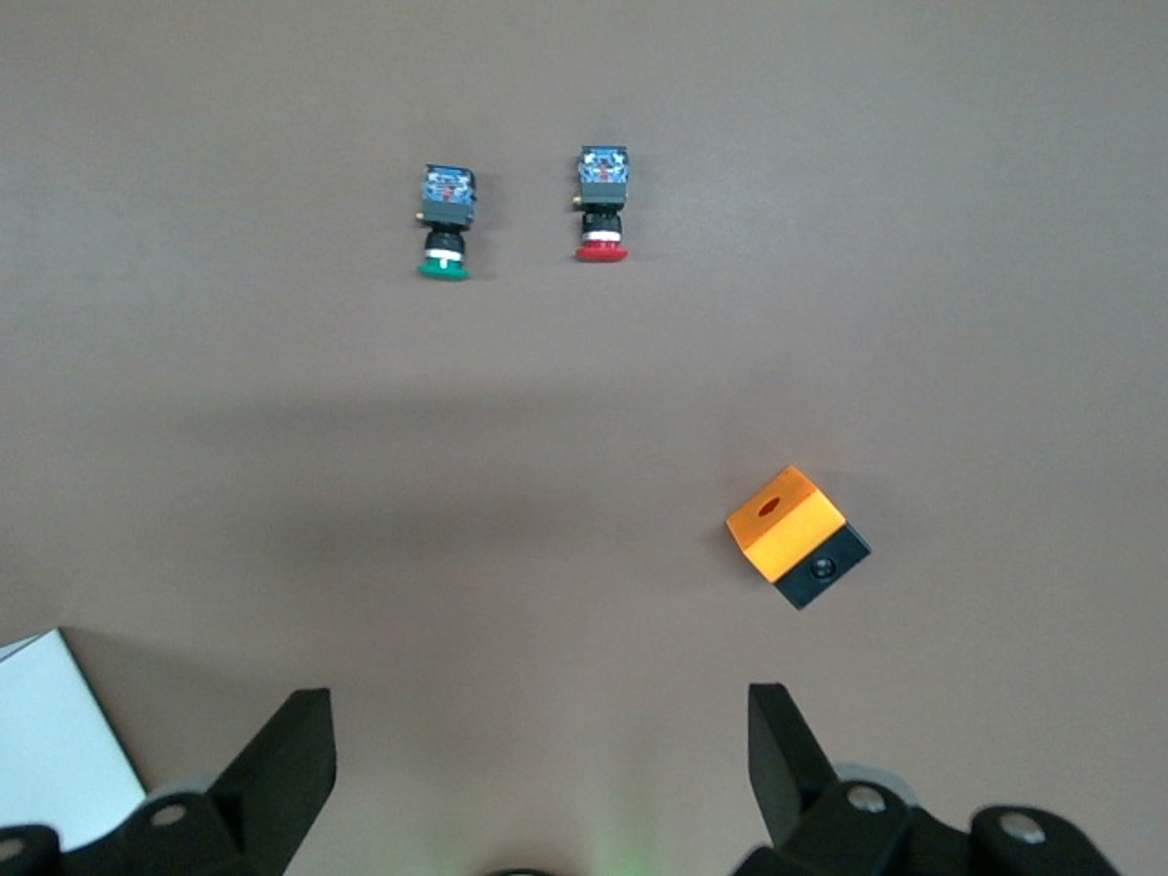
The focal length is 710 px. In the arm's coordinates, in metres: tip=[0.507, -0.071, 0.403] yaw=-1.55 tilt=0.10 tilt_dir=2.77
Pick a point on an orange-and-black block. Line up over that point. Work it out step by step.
Orange-and-black block: at (789, 530)
Where the gripper would land: (588, 410)
Error right in the picture: about 0.146 m
Error up in the picture: about -0.078 m
Picture right, in the arm's axes = (cos(yaw), sin(yaw)) = (cos(-1.55), sin(-1.55)) = (0.021, -1.000)
Picture up, in the arm's axes = (-sin(yaw), cos(yaw)) = (1.000, 0.021)
Move = error right * picture right + error up * picture up = 0.146 * (0.021, -1.000) + (-0.078) * (1.000, 0.021) = (-0.075, -0.148) m
Goal = tip + move = (0.507, -0.071) + (-0.075, -0.148) = (0.432, -0.219) m
Distance to move = sqrt((-0.075)^2 + (-0.148)^2) = 0.166 m
Lined up before moving (within 0.02 m)? 0.166 >= 0.02, so no
